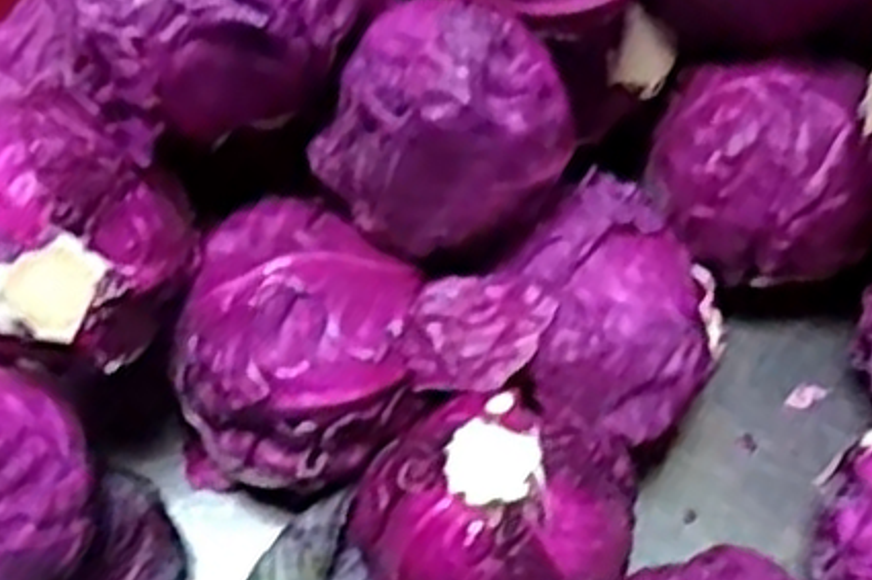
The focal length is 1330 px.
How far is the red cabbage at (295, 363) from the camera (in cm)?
57.1
